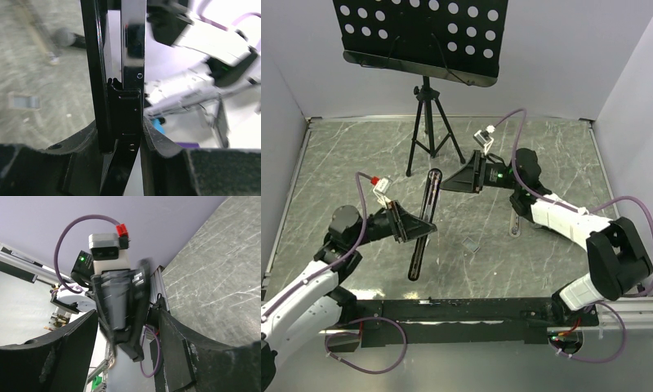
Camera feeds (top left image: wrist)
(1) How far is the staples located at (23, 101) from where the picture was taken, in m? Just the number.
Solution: 0.310
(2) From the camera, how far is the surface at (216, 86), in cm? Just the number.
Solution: 44.0
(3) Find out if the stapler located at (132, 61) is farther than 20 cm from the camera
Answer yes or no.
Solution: No
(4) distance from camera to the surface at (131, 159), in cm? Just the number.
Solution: 11.4
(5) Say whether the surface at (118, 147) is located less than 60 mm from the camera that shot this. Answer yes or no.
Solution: No
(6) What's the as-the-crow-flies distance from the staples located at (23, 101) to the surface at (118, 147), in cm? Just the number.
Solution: 28.3
